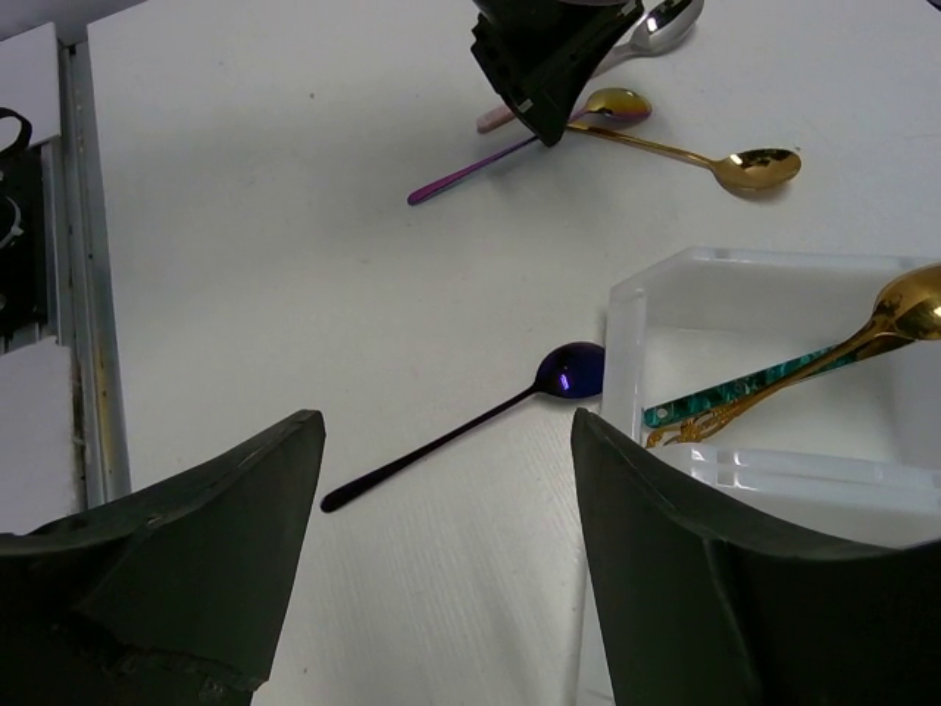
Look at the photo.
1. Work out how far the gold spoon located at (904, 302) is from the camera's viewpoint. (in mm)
283 mm.
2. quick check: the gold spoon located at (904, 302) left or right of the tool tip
I'm going with right.
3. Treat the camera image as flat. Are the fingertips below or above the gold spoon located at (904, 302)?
The fingertips appear below the gold spoon located at (904, 302) in the camera image.
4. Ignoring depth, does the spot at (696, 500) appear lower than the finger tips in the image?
Yes.
